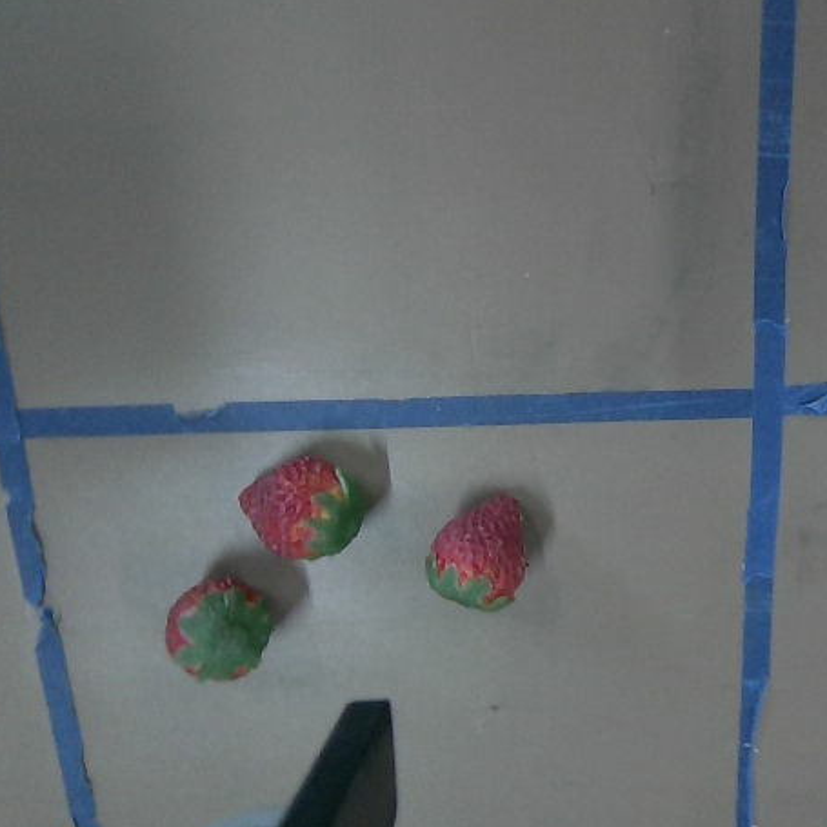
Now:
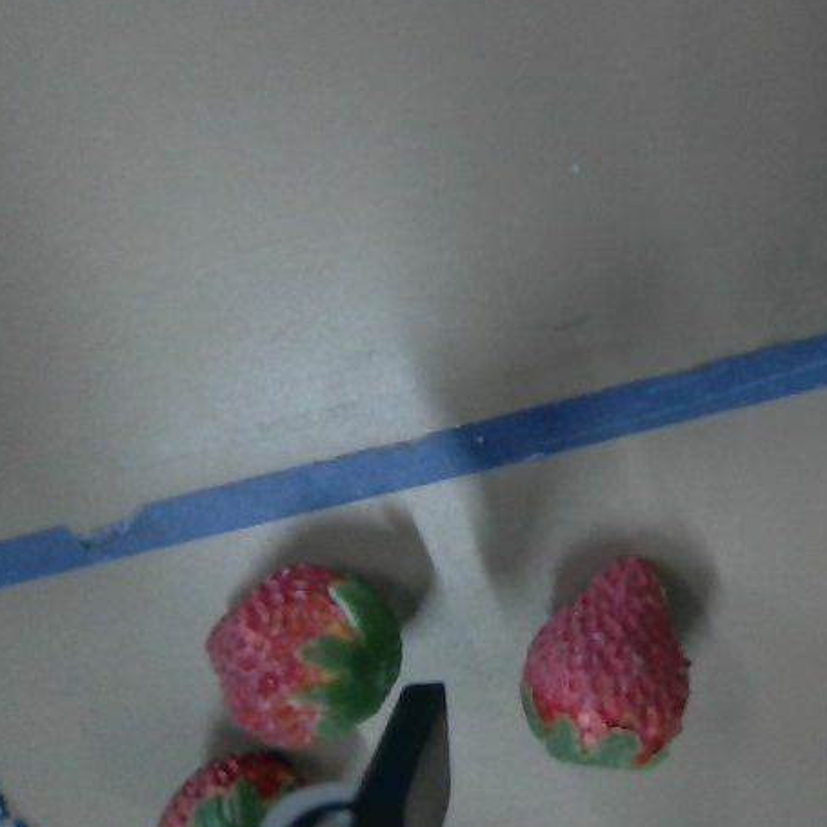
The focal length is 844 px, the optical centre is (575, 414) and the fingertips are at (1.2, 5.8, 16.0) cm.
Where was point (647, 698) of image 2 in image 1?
[501, 564]
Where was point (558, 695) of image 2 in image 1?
[451, 553]
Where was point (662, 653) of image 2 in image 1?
[514, 545]
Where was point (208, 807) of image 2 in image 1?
[213, 597]
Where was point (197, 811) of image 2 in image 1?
[205, 598]
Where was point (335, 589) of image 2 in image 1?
[338, 471]
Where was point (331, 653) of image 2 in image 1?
[330, 504]
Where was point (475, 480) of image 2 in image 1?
[429, 432]
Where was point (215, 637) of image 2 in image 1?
[255, 486]
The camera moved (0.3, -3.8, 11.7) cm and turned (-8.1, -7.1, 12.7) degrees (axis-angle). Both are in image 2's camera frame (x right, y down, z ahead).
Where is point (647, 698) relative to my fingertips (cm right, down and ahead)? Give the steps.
Match in image 1: (501, 564)
Lens distortion: small
Corrected for the turn = (501, 564) rotated by (8.1, 7.1, -12.7) degrees = (627, 445)
Parallax in y = 445 - 698 = -253 px
Pixels from centre = 445 - 414 = 31 px
Depth = (focal length * move down - pixels from centre * move ahead) / parallax = (844 * (-3.8) - 31 * 11.7) / (-253) = (-3207.2 - 362.7) / (-253) = -3569.9 / (-253) = 14.1 cm
Right of the camera = (x - centre x) * depth / focal length = (647 - 575) * 14.1 / 844 = 1.2 cm
Down from the camera = (y - centre y) * depth / focal length = (698 - 414) * 14.1 / 844 = 4.7 cm
Offset = (right, down, depth) - fingertips = (1.2, 4.7, 14.1) - (1.2, 5.8, 16.0) = (0.0, -1.1, -1.9) cm
If I closed now, would that point be between the fingertips? maybe
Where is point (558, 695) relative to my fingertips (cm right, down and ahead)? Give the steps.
Match in image 1: (451, 553)
Lens distortion: small
Corrected for the turn = (451, 553) rotated by (8.1, 7.1, -12.7) degrees = (577, 444)
Parallax in y = 444 - 695 = -251 px
Pixels from centre = 444 - 414 = 30 px
Depth = (focal length * move down - pixels from centre * move ahead) / parallax = (844 * (-3.8) - 30 * 11.7) / (-251) = (-3207.2 - 351) / (-251) = -3558.2 / (-251) = 14.2 cm
Right of the camera = (x - centre x) * depth / focal length = (558 - 575) * 14.2 / 844 = -0.3 cm
Down from the camera = (y - centre y) * depth / focal length = (695 - 414) * 14.2 / 844 = 4.7 cm
Offset = (right, down, depth) - fingertips = (-0.3, 4.7, 14.2) - (1.2, 5.8, 16.0) = (-1.5, -1.1, -1.8) cm
If I closed now, would that point be between the fingertips? maybe
